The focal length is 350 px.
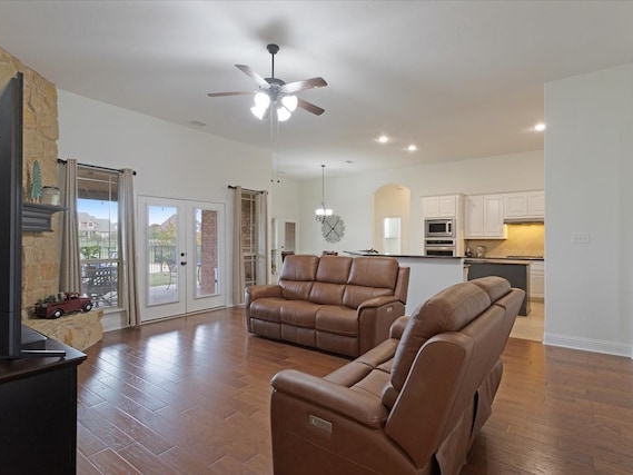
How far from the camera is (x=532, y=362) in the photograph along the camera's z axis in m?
3.51

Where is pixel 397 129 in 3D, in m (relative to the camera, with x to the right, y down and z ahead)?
(1.38, -1.83, 5.87)

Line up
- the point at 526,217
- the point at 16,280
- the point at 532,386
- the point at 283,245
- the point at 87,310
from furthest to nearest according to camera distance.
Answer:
the point at 283,245 → the point at 526,217 → the point at 87,310 → the point at 532,386 → the point at 16,280

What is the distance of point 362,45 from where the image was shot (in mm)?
3349

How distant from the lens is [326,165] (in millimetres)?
8637

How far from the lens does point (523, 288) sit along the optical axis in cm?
578

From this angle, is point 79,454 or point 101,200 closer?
point 79,454

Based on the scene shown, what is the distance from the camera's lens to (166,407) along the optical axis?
8.78 feet

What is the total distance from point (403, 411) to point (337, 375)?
77 cm

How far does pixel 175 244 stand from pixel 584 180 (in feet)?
18.9

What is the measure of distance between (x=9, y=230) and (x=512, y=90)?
5010mm

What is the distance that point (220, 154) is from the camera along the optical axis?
6.49 m

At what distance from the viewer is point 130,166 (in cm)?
524

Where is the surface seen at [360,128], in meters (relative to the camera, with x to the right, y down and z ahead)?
(0.75, -1.83, 5.85)

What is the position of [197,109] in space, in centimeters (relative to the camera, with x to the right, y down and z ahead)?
(-171, -185, 513)

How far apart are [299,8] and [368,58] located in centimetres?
100

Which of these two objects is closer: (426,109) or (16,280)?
(16,280)

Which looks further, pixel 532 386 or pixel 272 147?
pixel 272 147

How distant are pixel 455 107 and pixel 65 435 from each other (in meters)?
5.25

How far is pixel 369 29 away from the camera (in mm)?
3099

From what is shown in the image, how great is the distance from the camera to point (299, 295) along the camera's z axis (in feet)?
15.5

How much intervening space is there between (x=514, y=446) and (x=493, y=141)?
5.76 metres

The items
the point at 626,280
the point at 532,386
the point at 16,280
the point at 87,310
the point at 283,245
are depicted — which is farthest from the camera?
the point at 283,245
